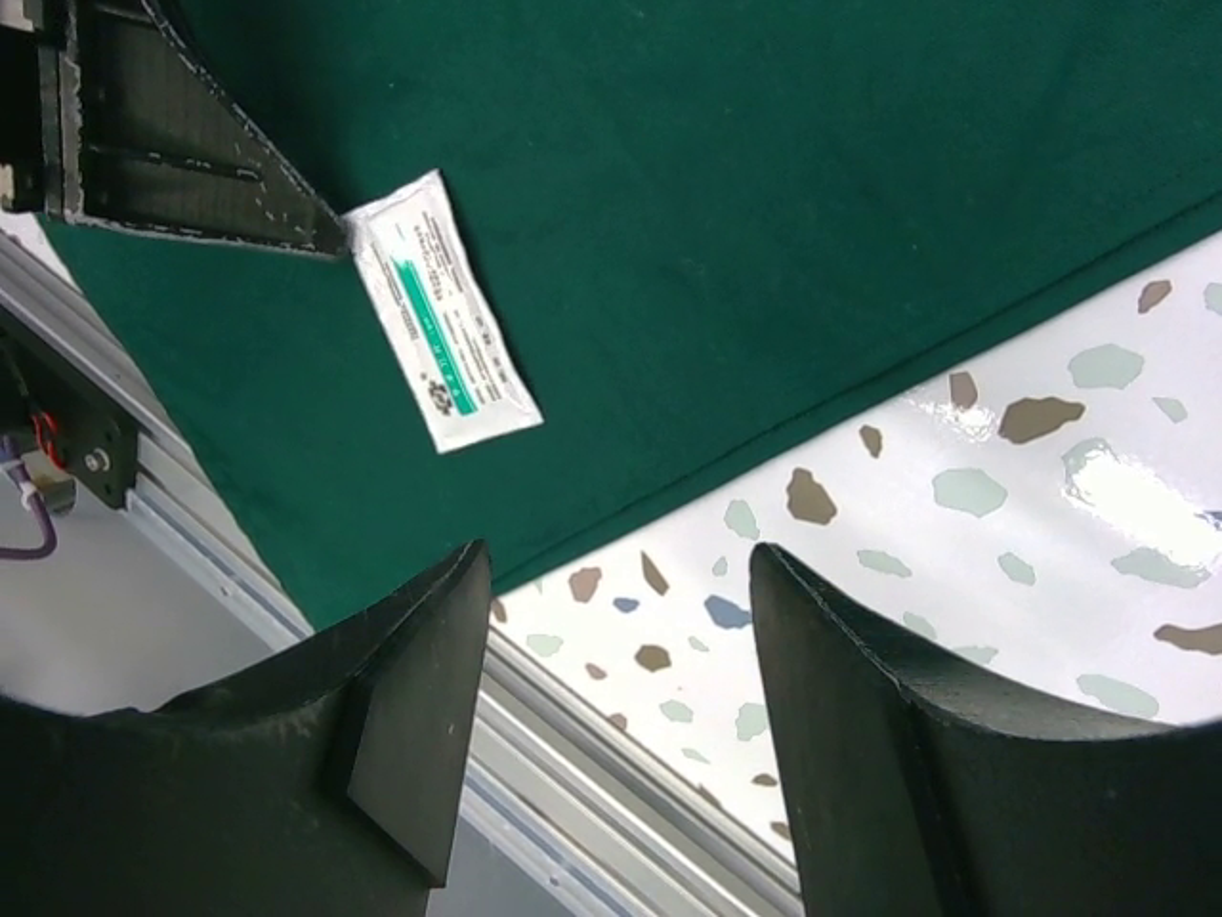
Prompt: Longest visible extent of the white packet? Give it in centimeters.
Response: 9.4cm

Prompt: Could you estimate how far the white packet is from the camera? Give it in centimeters.
Response: 27.3cm

